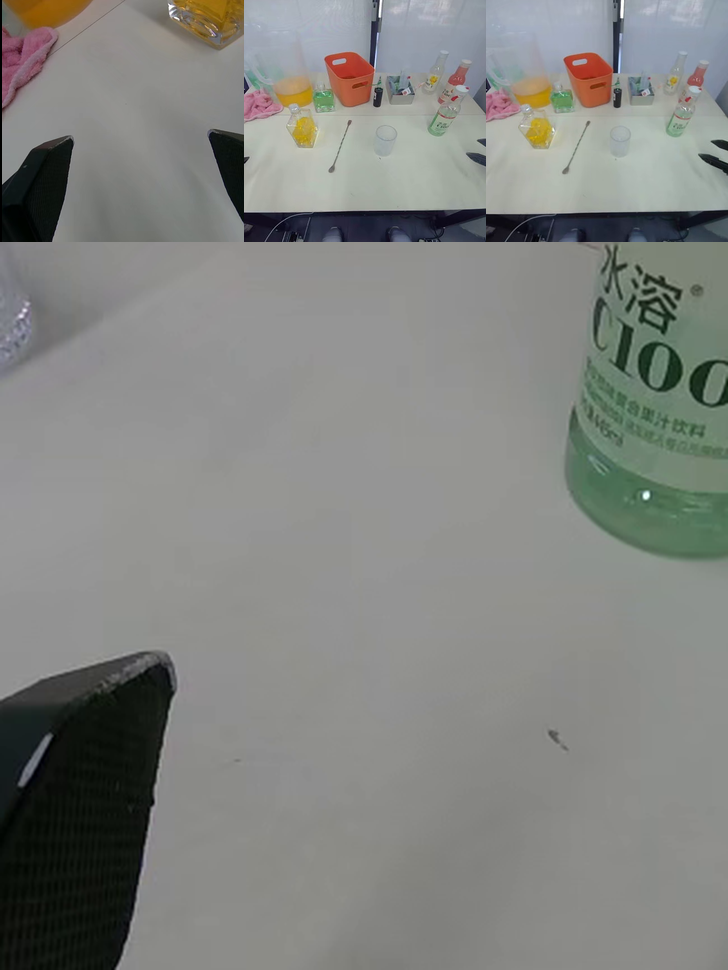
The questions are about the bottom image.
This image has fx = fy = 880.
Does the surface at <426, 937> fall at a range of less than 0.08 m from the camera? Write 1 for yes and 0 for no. 0
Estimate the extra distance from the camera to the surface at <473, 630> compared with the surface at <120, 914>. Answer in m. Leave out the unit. 0.123
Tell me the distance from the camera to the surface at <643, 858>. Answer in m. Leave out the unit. 0.166
